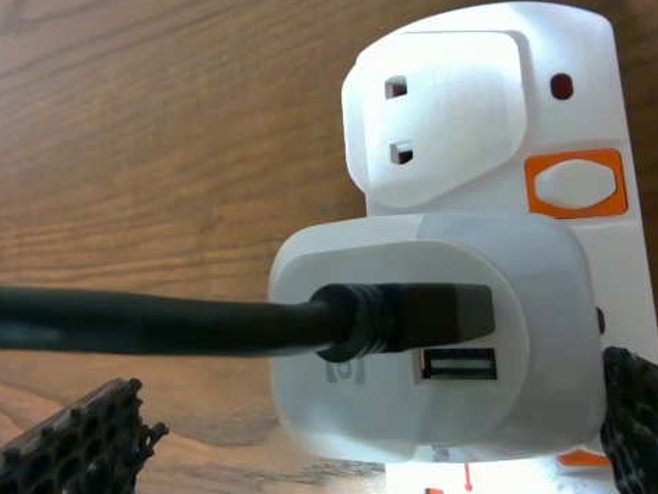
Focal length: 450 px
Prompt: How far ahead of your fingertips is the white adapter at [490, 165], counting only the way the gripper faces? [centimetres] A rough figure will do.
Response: Approx. 4 cm

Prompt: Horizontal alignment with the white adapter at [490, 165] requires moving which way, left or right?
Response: Right

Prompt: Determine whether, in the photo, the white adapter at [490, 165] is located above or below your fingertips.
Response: Above

